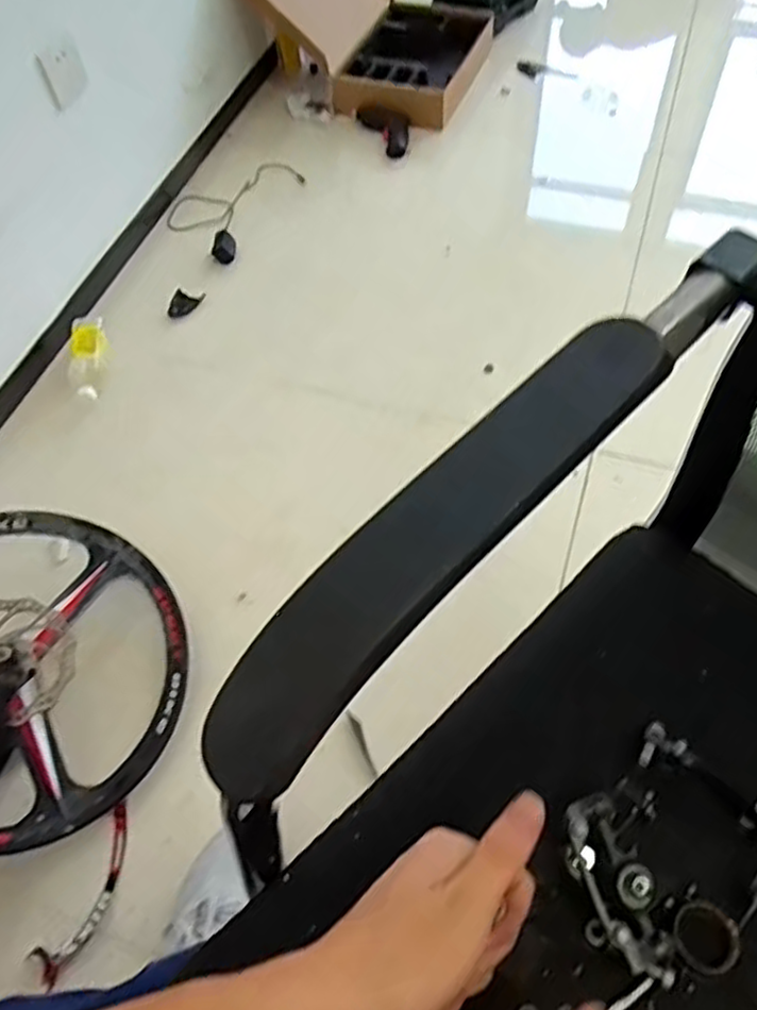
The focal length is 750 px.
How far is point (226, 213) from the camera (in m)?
1.514
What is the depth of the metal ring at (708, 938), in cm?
38.7
